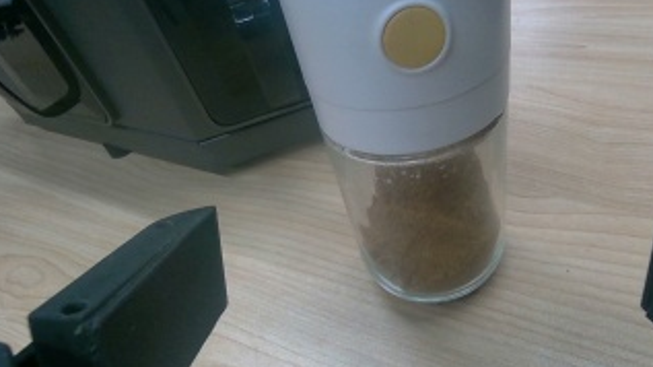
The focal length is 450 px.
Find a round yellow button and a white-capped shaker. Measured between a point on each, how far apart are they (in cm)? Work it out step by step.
Round yellow button: pixel (417, 36), depth ≈ 9.6 cm
White-capped shaker: pixel (421, 120), depth ≈ 11.0 cm
Difference in the image plane ≈ 1.6 cm
Depth difference = 11.0 - 9.6 = 1.4 cm
Distance = √(difference in the image plane² + depth difference²) = √(1.6² + 1.4²) = 2.1 cm
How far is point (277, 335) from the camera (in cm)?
17.5
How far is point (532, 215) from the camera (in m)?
0.20
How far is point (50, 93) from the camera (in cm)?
24.7
